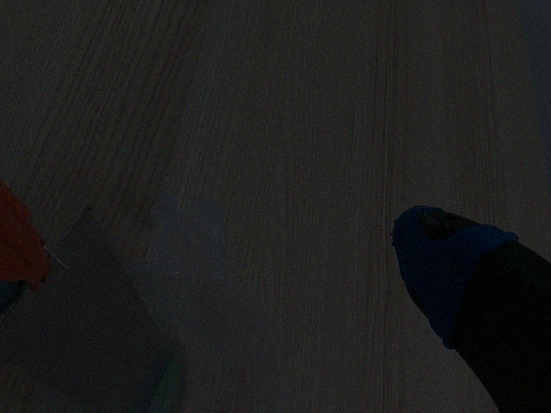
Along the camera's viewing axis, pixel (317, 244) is three hundred twenty-two millimetres out.
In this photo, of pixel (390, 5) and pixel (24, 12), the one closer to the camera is pixel (24, 12).
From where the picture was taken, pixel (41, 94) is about two hundred sixty-six millimetres away.
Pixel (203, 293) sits one hundred ninety-seven millimetres from the camera.
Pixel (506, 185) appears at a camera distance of four hundred fifty-three millimetres.
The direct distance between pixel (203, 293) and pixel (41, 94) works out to one hundred seventy-one millimetres.
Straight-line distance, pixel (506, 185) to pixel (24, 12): four hundred forty-five millimetres.
